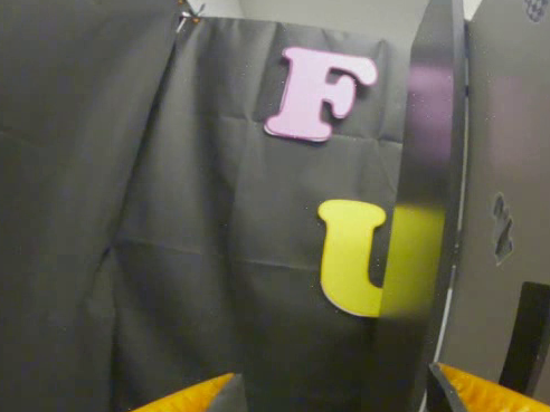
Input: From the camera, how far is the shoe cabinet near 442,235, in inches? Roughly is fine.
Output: about 17 inches
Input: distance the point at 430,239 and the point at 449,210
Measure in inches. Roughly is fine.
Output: about 3 inches
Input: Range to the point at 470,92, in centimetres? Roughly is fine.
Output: about 44 centimetres
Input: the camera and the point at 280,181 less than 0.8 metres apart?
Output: no
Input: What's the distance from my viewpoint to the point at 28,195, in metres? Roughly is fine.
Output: about 0.77 metres
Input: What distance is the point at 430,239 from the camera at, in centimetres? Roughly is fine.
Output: about 47 centimetres
